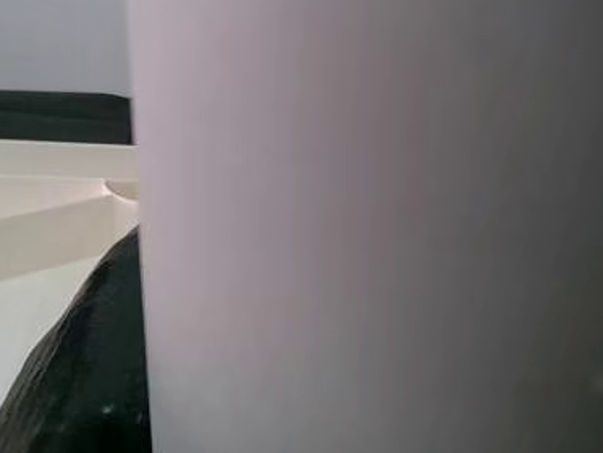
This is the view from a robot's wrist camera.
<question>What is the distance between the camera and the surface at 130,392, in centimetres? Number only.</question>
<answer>6.4</answer>
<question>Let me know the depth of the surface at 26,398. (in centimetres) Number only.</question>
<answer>6.4</answer>
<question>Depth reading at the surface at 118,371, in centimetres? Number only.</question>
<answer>6.5</answer>
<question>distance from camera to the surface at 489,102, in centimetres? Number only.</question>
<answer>5.0</answer>
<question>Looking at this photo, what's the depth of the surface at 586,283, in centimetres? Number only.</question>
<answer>5.6</answer>
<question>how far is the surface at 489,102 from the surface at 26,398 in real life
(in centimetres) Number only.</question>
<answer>5.0</answer>
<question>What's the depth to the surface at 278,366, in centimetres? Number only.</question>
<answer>6.0</answer>
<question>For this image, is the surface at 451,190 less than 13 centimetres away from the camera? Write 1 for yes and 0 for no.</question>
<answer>1</answer>
